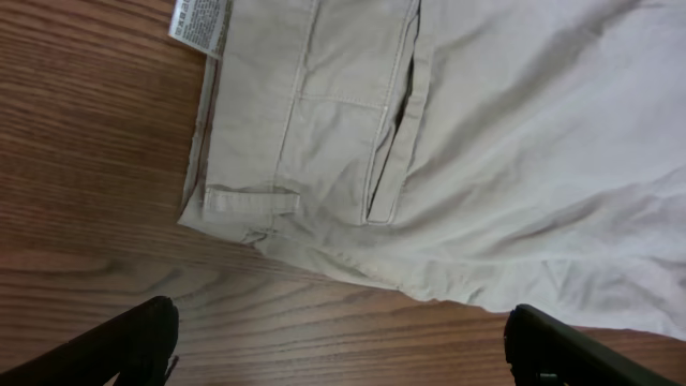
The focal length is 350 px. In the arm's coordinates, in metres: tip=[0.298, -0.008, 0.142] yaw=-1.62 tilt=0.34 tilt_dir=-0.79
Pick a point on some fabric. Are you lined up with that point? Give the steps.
Fabric: at (448, 137)
Spot straight below the gripper: (297, 211)
Error right in the picture ≈ 0.094 m
Error up in the picture ≈ 0.043 m
Picture right, in the arm's axes = (cos(yaw), sin(yaw)) = (cos(-1.62), sin(-1.62)) = (-0.049, -0.999)
Picture up, in the arm's axes = (-sin(yaw), cos(yaw)) = (0.999, -0.049)
Move = error right * picture right + error up * picture up = 0.094 * (-0.049, -0.999) + 0.043 * (0.999, -0.049) = (0.038, -0.096) m
Goal = tip + move = (0.298, -0.008) + (0.038, -0.096) = (0.336, -0.104) m
Length of the move = sqrt(0.038^2 + (-0.096)^2) = 0.103 m
Lined up (within 0.02 m)? 0.103 >= 0.02, so no
